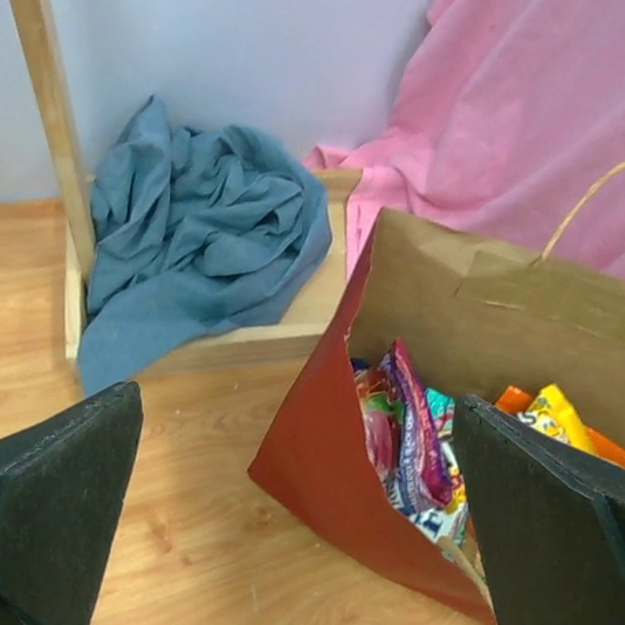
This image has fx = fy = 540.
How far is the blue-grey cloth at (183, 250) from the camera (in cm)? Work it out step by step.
True size ≈ 23.3 cm
Edge pixels: (97, 244), (322, 261)
Apparent size = √((322 - 97)² + (261 - 244)²) = 226 px
Distance = focal length × true size / apparent size = 540 × 23.3 / 226 = 55.7 cm
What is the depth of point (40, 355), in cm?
53.4
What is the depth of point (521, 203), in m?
0.531
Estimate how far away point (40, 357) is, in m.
0.534
